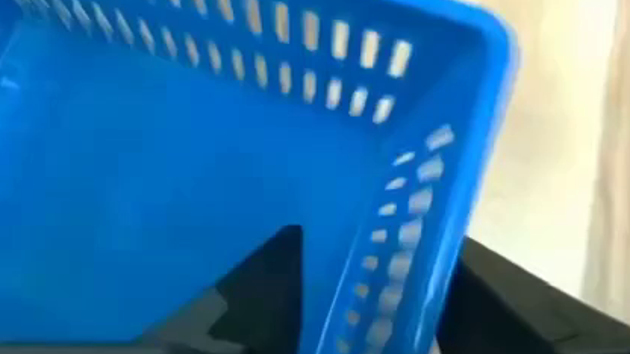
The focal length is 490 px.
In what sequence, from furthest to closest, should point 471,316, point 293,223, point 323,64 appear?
point 293,223 → point 323,64 → point 471,316

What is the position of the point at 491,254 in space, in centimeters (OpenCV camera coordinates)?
(3.2, 1.4, 8.8)

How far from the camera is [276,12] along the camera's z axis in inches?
4.30

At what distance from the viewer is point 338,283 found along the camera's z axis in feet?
0.467

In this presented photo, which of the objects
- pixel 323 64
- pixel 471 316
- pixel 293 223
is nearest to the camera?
pixel 471 316

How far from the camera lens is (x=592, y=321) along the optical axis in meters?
0.064

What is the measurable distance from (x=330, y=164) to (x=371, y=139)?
1.5 centimetres

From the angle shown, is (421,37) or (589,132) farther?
(589,132)

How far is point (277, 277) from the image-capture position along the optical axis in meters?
0.077

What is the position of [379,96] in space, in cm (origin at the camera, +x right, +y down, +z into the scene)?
(1.7, -2.1, 12.8)

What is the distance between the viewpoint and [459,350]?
8.5cm

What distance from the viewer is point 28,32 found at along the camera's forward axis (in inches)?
6.46

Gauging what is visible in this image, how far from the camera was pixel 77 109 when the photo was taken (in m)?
0.159

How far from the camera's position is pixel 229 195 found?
0.493 feet

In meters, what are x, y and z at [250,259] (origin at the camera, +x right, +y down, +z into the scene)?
(-0.011, 0.014, 0.085)

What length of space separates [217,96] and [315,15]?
2.40 inches

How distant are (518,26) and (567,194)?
0.057 meters

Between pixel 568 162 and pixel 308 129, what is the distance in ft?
0.262

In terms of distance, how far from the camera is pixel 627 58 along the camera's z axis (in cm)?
15.5

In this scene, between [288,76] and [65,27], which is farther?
[65,27]

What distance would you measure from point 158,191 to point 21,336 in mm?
57

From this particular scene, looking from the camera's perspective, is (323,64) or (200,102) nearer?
(323,64)

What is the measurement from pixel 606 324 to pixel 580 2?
0.135 metres
